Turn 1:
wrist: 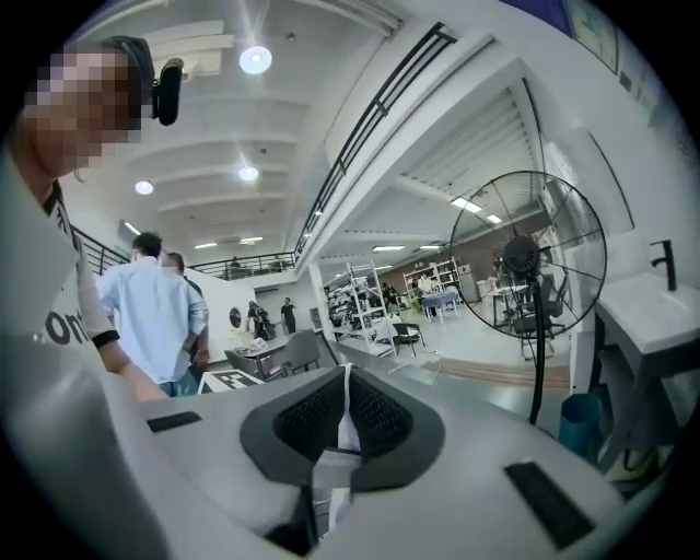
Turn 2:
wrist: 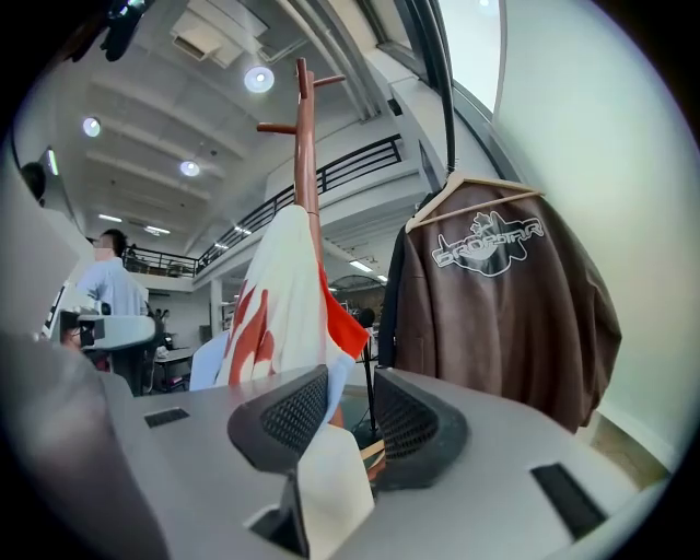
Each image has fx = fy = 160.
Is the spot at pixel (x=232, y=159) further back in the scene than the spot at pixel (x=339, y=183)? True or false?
True
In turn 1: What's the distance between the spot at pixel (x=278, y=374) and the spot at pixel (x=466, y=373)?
2.16 metres
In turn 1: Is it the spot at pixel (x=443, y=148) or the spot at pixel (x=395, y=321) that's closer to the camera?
The spot at pixel (x=443, y=148)
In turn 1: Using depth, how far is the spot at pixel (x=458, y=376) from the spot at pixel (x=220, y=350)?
4.75 metres
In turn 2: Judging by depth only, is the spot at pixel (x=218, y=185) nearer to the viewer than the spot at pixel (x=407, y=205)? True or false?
False
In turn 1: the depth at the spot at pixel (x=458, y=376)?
1.53 metres
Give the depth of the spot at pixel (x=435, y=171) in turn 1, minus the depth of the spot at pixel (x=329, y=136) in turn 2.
-0.78 metres
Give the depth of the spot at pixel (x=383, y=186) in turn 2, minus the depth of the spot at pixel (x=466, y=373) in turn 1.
0.34 metres
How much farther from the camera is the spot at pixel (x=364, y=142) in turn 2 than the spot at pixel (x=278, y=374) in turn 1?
0.74 metres
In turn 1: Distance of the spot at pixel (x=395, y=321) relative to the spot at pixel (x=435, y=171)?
2.94 metres
